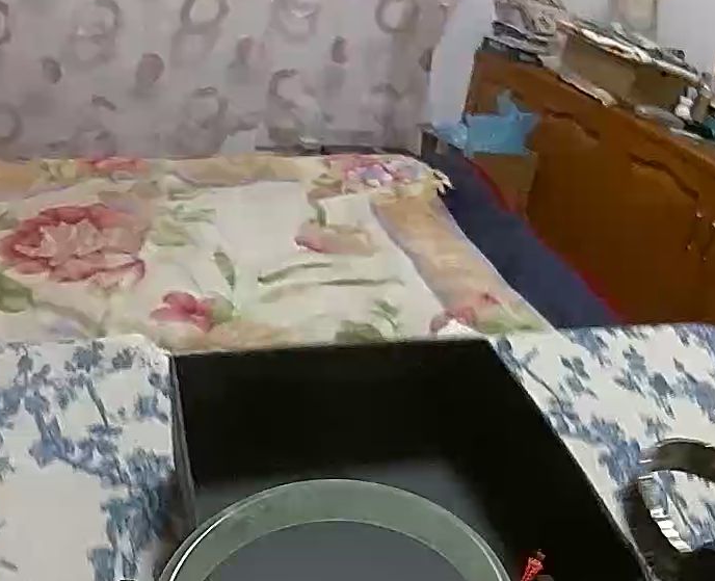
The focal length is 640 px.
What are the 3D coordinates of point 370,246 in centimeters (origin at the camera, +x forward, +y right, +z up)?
(110.1, 2.2, 7.5)

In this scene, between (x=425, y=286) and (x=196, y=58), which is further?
(x=196, y=58)

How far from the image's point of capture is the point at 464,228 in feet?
4.109

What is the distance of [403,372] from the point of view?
25.2 centimetres

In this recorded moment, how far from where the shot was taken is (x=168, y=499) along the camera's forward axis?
0.760 ft

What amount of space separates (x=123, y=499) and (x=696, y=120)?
6.196ft

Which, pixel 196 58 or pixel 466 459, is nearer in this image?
pixel 466 459

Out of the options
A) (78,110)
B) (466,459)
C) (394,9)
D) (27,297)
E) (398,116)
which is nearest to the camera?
(466,459)

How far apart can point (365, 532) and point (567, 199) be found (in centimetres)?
174.4

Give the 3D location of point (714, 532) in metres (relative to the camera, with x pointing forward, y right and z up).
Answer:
(0.261, 0.177, -0.109)

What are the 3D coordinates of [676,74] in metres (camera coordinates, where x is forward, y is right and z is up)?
(1.608, 0.897, 0.661)

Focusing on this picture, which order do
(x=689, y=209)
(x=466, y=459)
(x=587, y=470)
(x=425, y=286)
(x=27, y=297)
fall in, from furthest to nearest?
(x=689, y=209), (x=425, y=286), (x=27, y=297), (x=587, y=470), (x=466, y=459)

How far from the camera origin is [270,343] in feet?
2.644

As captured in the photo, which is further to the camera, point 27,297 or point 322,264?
point 322,264

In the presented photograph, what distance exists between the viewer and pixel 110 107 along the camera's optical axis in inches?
72.57

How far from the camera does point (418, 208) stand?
127.1cm

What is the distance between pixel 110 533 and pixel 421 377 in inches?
5.37

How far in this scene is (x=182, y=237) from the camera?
40.88 inches

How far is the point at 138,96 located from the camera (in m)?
1.863

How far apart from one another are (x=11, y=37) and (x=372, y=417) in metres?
1.877

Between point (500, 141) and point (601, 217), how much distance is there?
396 millimetres

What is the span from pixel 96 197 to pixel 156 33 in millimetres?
915

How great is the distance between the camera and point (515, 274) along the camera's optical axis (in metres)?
1.115
